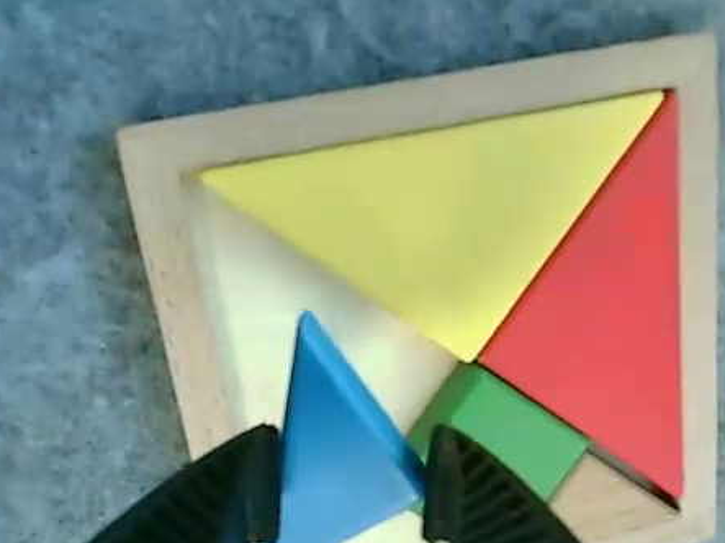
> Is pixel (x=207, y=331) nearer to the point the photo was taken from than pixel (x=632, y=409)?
Yep
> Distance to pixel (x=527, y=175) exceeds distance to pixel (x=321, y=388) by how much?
3.9 cm
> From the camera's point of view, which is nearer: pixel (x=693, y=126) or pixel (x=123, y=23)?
Pixel (x=123, y=23)
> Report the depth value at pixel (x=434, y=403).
16.3 cm
